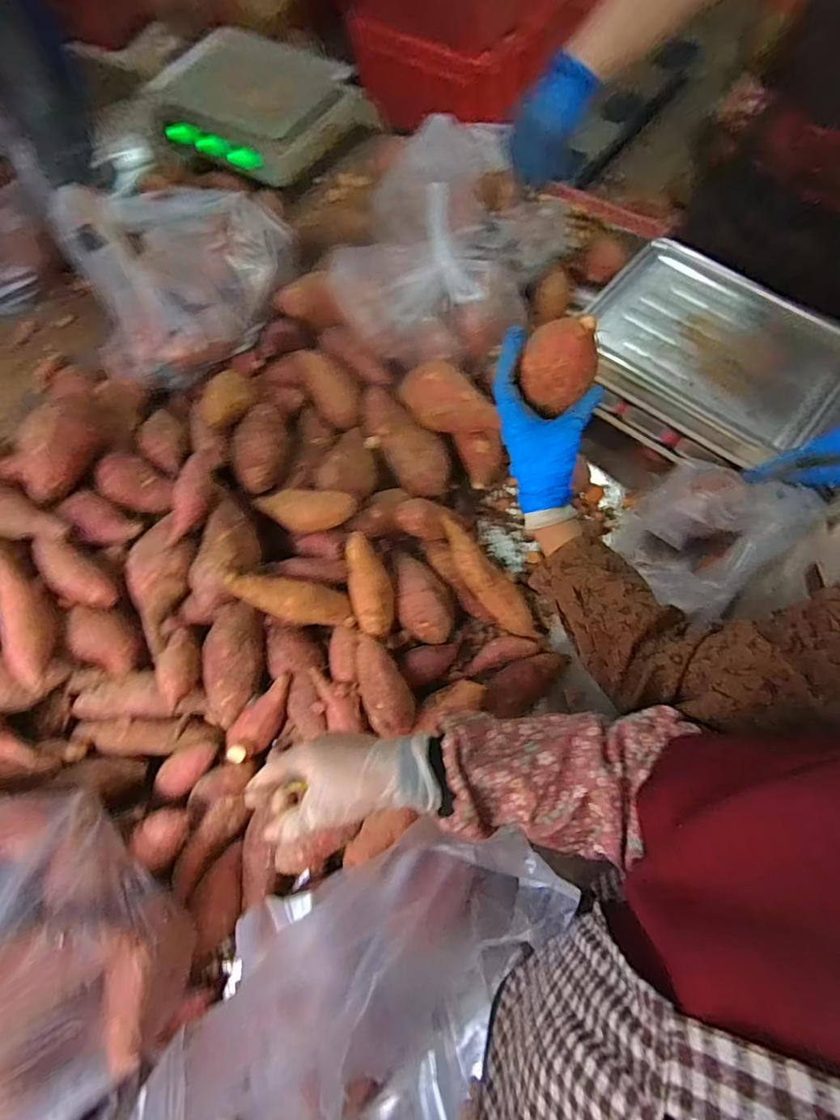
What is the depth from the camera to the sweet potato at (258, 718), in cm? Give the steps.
Edge pixels: (290, 675), (227, 760)
True span across the line of sight ~ 12.5 cm
Apparent span = sqrt((290 - 227)**2 + (760 - 675)**2) = 106 px
Focal length ~ 510 px
Depth = focal length * true span / apparent span = 510 * 12.5 / 106 = 60.1 cm
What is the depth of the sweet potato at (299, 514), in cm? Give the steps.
Edge pixels: (254, 505), (357, 511)
True span across the line of sight ~ 13.3 cm
Apparent span = sqrt((357 - 254)**2 + (511 - 505)**2) = 103 px
Depth = focal length * true span / apparent span = 510 * 13.3 / 103 = 65.9 cm
